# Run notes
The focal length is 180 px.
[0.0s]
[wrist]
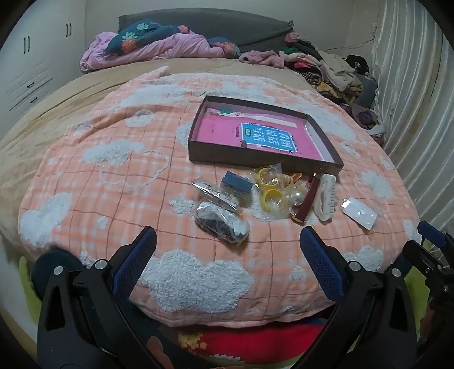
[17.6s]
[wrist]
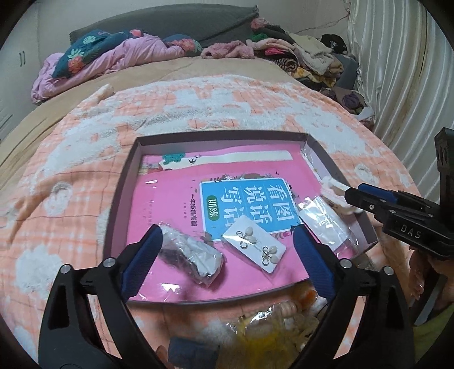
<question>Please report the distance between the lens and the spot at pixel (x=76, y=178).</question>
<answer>The camera is 21.0 centimetres from the spot at pixel (x=76, y=178).</answer>
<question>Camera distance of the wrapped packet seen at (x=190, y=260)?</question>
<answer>Roughly 13.8 centimetres from the viewpoint.</answer>
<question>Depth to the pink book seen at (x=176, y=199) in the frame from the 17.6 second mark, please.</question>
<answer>About 21.5 centimetres.</answer>
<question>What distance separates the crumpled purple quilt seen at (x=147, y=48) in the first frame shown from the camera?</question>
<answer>Its depth is about 105.0 centimetres.</answer>
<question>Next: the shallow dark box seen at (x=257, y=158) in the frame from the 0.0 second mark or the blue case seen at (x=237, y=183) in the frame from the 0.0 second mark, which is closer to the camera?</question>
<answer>It looks like the blue case is nearer.</answer>
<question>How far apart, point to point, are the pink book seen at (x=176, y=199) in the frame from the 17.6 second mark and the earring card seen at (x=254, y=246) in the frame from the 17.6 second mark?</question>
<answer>11.2 centimetres or so.</answer>
